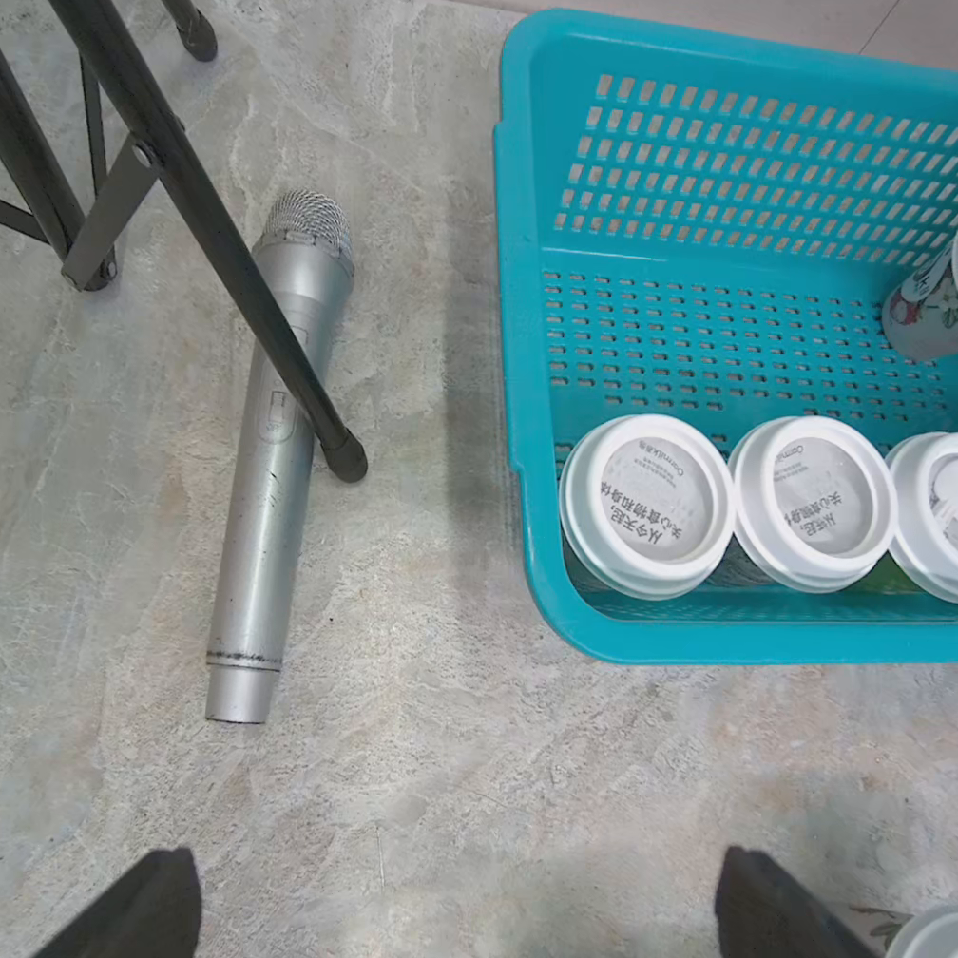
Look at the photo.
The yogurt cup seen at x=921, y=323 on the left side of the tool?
No.
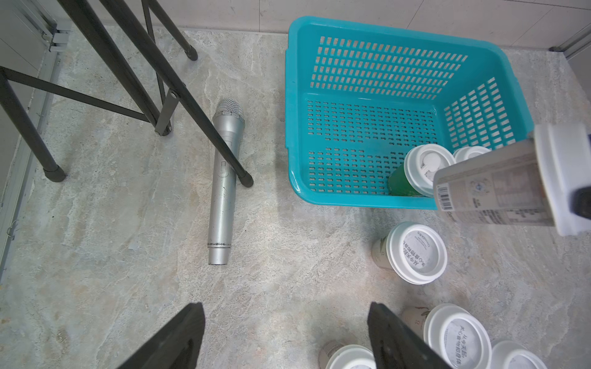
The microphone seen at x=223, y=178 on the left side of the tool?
Yes.
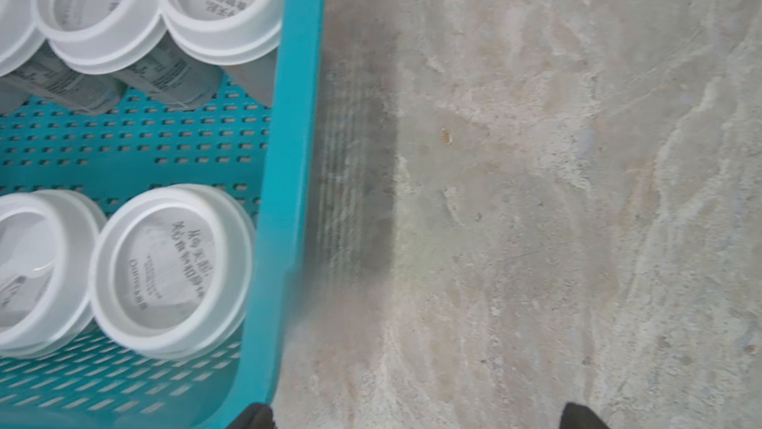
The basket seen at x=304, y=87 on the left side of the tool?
Yes.
